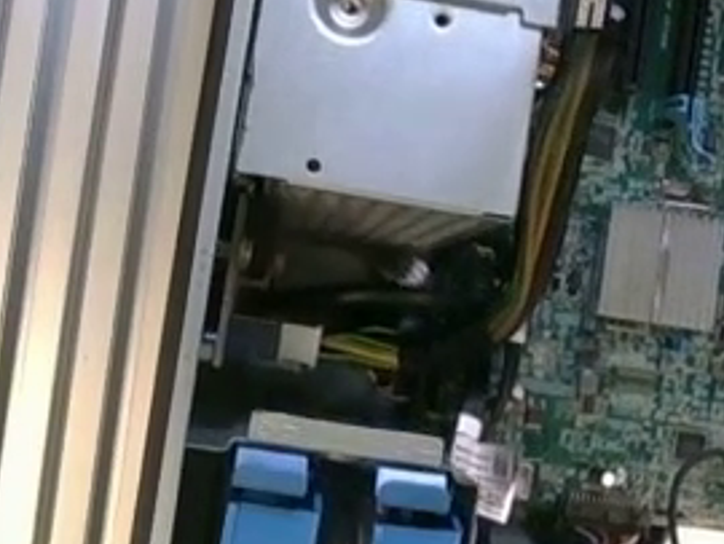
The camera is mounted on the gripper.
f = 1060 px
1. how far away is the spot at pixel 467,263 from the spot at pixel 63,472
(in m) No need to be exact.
0.17m
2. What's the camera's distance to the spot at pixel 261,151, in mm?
226mm
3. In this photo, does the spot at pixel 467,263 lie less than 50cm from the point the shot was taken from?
yes
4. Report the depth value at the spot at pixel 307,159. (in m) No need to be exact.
0.23m
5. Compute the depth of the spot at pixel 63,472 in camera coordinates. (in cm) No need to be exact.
38cm
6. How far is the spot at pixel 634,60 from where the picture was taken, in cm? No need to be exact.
38cm
